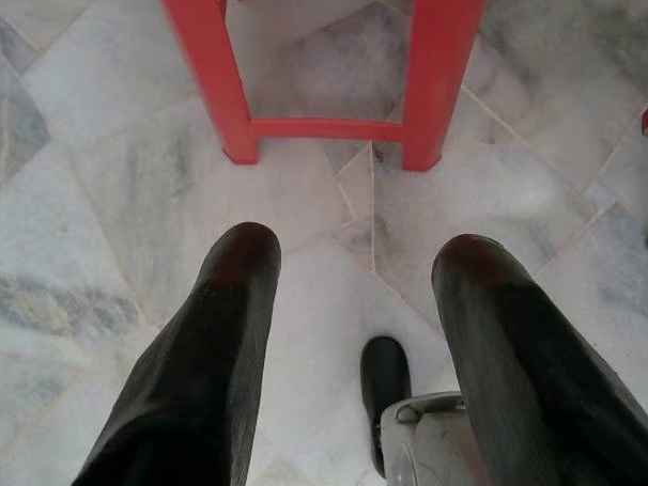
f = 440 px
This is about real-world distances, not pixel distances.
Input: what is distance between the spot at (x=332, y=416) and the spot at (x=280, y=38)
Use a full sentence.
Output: The segment joining the spot at (x=332, y=416) and the spot at (x=280, y=38) has a length of 59.3 centimetres.
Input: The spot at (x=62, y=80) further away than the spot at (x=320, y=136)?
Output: Yep
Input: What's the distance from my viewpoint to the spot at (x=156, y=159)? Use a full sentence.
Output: The range from the camera to the spot at (x=156, y=159) is 68.8 centimetres.
